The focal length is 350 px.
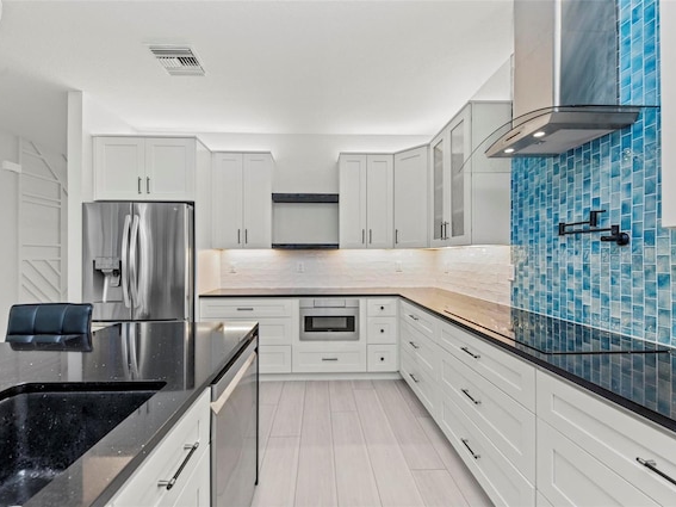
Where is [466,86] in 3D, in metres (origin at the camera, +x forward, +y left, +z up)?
(3.12, -1.12, 1.46)

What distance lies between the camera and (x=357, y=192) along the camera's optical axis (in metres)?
3.99

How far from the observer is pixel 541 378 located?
1.34 meters

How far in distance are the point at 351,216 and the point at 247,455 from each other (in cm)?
274

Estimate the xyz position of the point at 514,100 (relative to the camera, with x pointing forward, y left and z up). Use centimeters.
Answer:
(210, -103, 89)

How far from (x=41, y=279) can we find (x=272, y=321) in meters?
3.64

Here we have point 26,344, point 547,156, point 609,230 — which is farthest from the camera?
point 547,156

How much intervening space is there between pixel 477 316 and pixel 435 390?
675mm

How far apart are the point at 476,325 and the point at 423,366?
103 cm

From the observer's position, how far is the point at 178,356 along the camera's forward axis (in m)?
1.27

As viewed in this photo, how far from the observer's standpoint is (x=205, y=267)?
12.0 feet

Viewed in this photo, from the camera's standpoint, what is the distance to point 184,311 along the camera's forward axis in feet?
10.6

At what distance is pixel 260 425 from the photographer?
2.72 metres

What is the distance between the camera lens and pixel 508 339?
1644mm

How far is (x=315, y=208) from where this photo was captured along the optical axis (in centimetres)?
420

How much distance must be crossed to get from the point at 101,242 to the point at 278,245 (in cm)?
165

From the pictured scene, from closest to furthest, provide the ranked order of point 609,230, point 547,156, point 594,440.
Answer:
point 594,440 < point 609,230 < point 547,156

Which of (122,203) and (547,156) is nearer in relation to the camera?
(547,156)

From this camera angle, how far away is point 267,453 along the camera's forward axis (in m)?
2.32

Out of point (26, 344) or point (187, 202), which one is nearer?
point (26, 344)

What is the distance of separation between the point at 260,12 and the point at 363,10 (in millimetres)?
623

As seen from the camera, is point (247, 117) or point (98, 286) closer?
point (98, 286)

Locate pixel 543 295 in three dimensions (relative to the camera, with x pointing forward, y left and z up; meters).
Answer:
(2.34, -1.32, -0.27)
